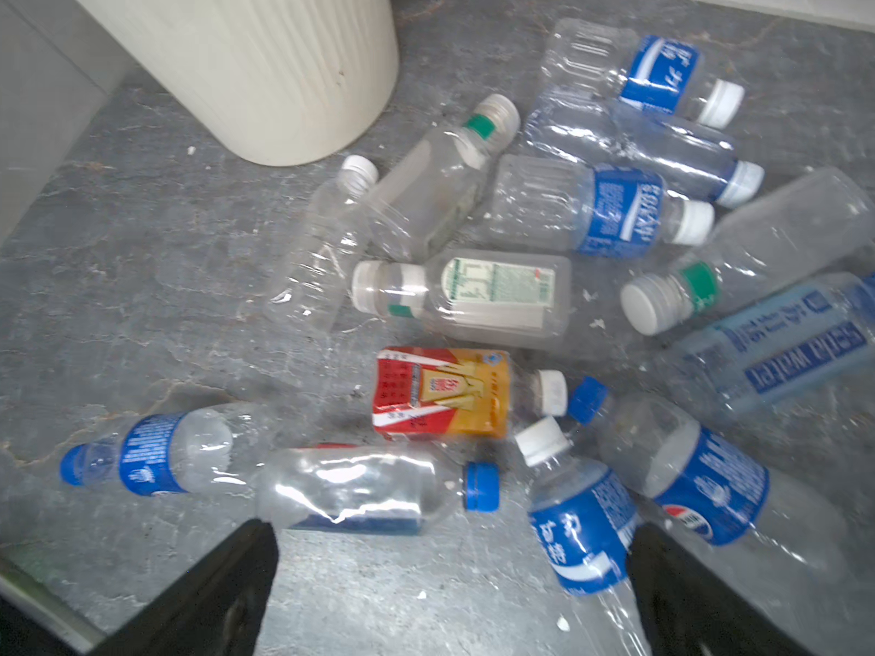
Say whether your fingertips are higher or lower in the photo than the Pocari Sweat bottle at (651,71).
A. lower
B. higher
A.
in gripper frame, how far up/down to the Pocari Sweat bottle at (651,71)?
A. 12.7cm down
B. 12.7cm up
B.
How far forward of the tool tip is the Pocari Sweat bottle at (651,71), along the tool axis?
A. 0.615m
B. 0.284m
B.
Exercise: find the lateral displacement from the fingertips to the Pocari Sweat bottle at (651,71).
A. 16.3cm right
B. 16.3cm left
A.
